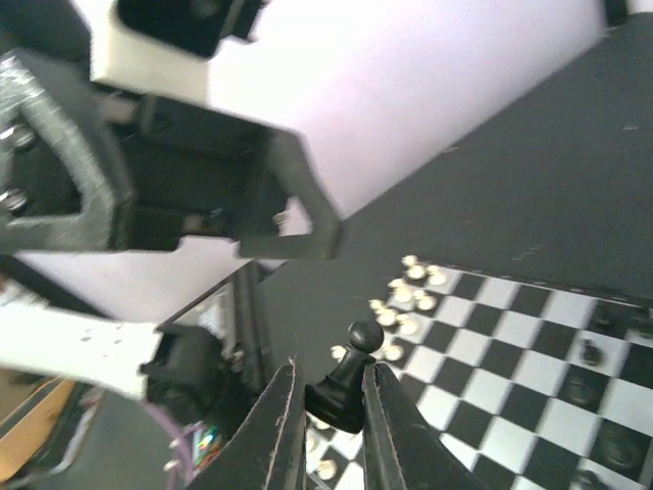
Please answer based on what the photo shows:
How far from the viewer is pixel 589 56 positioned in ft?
1.914

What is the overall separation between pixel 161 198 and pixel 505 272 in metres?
0.362

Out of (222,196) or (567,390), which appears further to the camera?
(567,390)

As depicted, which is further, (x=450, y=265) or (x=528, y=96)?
(x=528, y=96)

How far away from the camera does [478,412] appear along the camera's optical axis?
32.7 cm

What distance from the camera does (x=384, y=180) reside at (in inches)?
28.21

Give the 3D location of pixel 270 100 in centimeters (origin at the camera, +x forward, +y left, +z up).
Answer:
(60.9, 7.9, 22.2)

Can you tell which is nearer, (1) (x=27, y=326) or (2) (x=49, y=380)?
(1) (x=27, y=326)

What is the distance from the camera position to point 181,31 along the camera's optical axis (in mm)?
159

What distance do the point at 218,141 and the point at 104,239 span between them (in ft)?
0.279

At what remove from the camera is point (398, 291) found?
454mm

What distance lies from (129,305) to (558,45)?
0.884 meters

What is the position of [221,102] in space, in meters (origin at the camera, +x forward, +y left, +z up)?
(0.597, 0.151, 0.215)

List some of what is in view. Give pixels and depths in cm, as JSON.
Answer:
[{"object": "black pawn", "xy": [346, 380], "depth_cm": 8.9}]

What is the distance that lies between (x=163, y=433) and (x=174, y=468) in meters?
0.076

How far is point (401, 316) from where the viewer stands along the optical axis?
0.432 meters

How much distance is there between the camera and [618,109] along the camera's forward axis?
1.577ft

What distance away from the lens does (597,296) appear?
0.334 m
